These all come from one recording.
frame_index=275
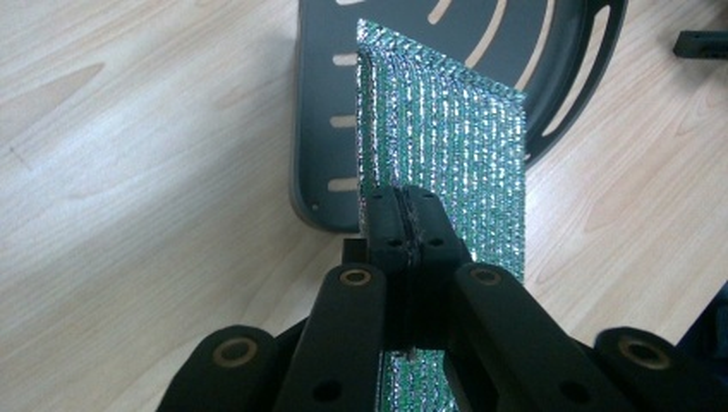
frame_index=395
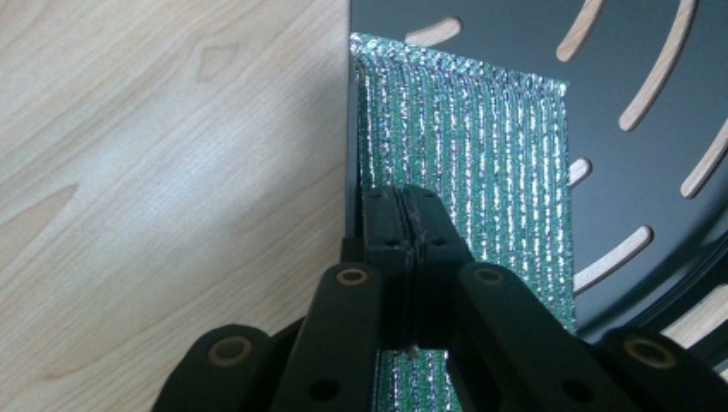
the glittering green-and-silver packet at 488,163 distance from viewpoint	0.136 m.
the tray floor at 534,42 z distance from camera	0.157 m.
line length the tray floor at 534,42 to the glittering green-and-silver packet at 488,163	0.065 m.
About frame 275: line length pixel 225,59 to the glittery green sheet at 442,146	0.149 m.
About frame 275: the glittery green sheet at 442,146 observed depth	0.153 m.
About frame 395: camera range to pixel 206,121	0.149 m.
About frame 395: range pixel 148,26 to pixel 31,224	0.090 m.
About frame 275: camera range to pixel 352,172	0.236 m.
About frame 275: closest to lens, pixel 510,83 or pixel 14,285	Pixel 14,285.
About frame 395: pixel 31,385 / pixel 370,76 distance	0.174 m.
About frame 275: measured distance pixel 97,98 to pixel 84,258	0.088 m.
